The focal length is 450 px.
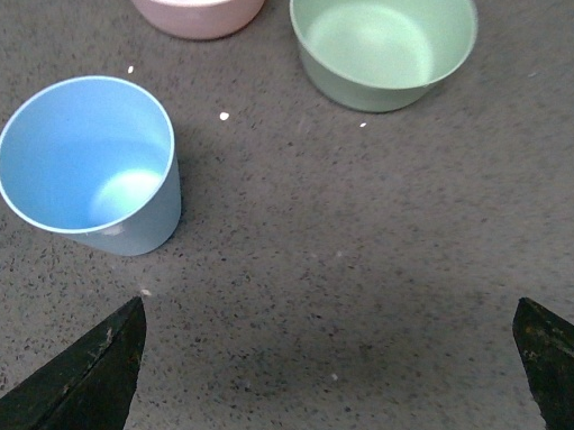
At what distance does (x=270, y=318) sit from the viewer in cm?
25.1

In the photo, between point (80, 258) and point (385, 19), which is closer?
point (80, 258)

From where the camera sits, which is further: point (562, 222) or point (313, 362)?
point (562, 222)

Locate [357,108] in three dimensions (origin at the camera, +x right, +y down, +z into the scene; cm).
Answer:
(4.6, -7.0, 29.2)

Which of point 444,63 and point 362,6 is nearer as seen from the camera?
point 444,63

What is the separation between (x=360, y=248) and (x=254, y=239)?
2.49 inches

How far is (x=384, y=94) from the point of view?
267mm

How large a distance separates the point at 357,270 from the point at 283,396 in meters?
0.08

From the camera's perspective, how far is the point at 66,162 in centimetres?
22.9

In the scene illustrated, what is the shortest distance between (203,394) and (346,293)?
9.5 centimetres

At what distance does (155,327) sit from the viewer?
245 mm

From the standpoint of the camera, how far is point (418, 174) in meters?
0.29

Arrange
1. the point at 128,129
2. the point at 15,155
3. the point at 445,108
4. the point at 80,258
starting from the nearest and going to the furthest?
the point at 15,155, the point at 128,129, the point at 80,258, the point at 445,108

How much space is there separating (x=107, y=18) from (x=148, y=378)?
247 mm

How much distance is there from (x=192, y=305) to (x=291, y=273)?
5.9cm

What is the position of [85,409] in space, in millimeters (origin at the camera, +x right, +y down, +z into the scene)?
(-34, 33, 75)

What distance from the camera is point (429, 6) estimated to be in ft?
1.00

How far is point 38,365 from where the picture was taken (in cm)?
23.4

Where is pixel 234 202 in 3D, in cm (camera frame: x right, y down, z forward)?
(-3.2, -0.8, 27.3)

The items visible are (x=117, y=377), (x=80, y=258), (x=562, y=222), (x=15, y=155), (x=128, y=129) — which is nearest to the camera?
(x=117, y=377)

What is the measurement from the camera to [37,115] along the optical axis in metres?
0.20

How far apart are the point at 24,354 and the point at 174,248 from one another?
0.10m

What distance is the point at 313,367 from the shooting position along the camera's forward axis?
244 mm
